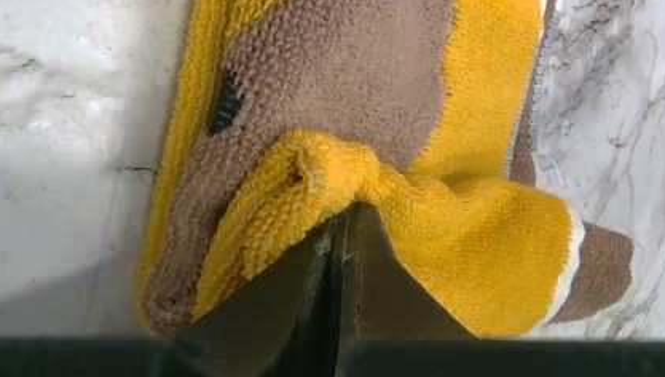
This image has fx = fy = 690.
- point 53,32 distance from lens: 10.6 centimeters.
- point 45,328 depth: 11.6 centimeters.
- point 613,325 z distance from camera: 35.0 centimeters.
